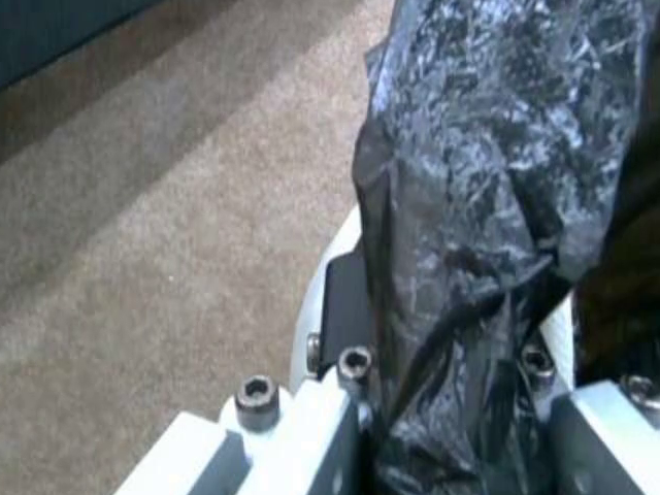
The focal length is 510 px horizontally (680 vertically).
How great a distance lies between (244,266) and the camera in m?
0.569

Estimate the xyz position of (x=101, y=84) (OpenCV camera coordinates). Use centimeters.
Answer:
(-28.8, -15.5, 65.7)

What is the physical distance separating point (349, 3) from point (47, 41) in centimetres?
54.6

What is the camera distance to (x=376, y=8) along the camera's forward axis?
847 millimetres

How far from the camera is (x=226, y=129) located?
0.663m

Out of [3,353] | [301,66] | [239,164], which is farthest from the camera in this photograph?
[301,66]

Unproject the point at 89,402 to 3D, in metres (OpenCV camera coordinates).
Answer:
(-0.218, 0.105, 0.472)

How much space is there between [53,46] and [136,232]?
0.196 m

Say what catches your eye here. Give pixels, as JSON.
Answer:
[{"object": "crinkled glossy black bag", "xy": [501, 119]}]

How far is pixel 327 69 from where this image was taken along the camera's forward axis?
0.756 metres

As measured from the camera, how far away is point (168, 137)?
0.637 meters

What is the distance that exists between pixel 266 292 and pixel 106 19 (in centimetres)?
24.9

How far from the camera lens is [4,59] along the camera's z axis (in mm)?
372

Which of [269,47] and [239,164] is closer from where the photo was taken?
[239,164]

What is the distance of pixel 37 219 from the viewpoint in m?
0.550

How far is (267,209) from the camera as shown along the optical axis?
0.612 meters

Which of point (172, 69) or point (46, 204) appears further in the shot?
point (172, 69)

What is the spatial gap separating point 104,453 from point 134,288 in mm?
130
